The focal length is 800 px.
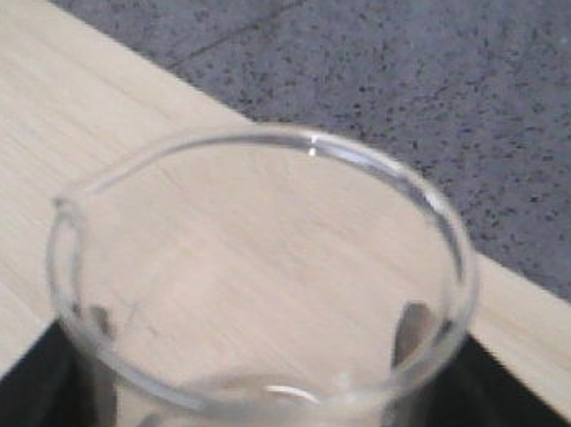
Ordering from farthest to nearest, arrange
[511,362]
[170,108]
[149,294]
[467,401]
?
[170,108], [511,362], [149,294], [467,401]

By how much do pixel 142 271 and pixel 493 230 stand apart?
12.6 cm

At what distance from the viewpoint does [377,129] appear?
244 mm

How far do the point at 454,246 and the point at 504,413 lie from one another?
0.020 metres

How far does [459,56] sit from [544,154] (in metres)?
0.058

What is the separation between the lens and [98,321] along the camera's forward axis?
4.26 inches

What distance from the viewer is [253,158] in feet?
0.344

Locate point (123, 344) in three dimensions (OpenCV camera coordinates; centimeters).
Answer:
(-2.3, 1.8, 11.4)

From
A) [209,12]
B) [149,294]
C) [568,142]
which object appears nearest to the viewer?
[149,294]

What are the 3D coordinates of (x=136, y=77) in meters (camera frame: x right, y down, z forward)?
(-0.043, -0.039, 0.226)

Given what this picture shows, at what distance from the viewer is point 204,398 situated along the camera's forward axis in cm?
7.7

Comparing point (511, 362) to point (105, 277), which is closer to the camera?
point (105, 277)

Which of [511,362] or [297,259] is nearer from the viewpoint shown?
[297,259]

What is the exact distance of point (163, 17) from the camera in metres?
0.291

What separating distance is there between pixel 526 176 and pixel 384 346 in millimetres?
124

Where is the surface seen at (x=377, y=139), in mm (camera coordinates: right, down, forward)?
(28, -22, 240)

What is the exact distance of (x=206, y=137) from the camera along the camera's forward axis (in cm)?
10.2

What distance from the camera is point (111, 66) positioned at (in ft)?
0.755

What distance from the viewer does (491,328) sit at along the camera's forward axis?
6.34 inches

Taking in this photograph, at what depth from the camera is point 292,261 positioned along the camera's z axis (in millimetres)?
115

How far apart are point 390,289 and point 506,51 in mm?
200

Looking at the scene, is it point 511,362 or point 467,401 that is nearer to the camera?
point 467,401

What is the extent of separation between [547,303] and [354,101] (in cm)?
10.8
